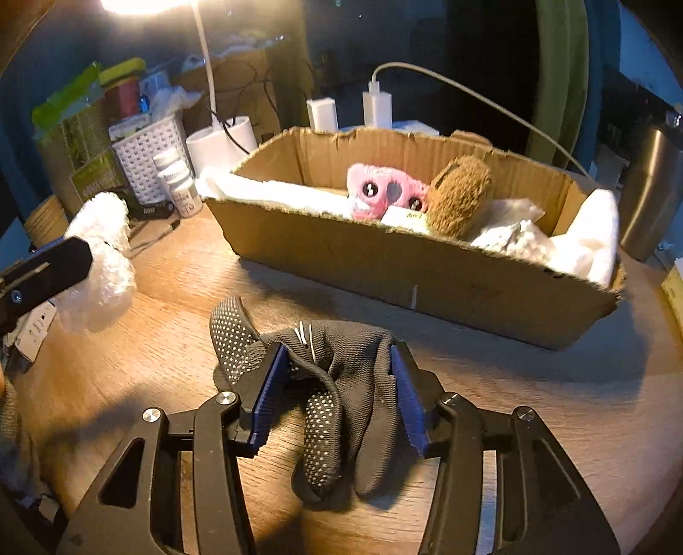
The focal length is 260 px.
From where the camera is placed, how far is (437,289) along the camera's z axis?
129 millimetres

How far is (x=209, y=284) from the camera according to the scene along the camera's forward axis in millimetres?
196

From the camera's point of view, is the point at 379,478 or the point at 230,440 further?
the point at 379,478

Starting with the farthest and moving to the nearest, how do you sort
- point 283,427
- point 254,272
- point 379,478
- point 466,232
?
1. point 254,272
2. point 466,232
3. point 283,427
4. point 379,478

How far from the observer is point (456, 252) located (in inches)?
3.95

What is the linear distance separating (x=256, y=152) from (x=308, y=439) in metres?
0.209

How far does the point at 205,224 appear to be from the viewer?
0.255 meters

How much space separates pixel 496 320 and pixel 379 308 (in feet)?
0.238

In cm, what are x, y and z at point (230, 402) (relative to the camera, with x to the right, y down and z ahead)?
(-3.4, 3.9, 7.2)

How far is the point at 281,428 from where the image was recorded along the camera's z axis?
0.120 metres

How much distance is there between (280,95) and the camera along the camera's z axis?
0.344 meters

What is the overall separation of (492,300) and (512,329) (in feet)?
0.109

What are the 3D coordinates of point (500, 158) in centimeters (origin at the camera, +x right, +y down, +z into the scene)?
(12.8, -9.5, 16.2)

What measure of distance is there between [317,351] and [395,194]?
132 mm

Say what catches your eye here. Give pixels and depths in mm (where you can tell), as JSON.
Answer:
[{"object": "brown plush", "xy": [459, 197], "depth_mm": 135}, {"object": "box", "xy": [406, 273], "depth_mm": 129}, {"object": "pink plush", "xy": [380, 192], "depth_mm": 189}, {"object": "steel tumbler", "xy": [649, 192]}]

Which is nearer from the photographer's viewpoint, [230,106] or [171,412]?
[171,412]

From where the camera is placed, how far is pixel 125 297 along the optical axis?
0.086 metres

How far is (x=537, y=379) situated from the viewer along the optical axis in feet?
0.378
